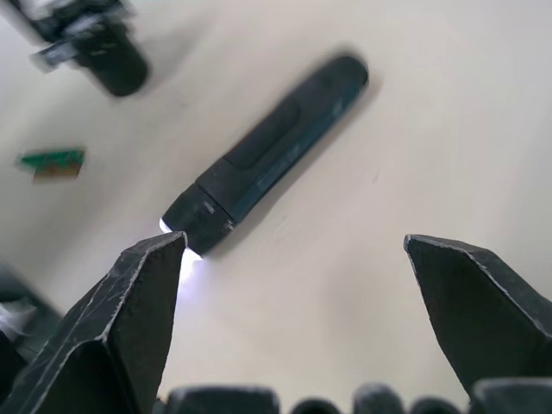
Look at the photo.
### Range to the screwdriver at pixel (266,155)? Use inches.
8.0

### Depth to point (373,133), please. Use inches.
8.5

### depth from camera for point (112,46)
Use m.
0.242

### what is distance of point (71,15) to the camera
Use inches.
8.8

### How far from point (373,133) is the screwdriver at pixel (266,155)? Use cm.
7.1

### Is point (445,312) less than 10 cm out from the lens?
yes

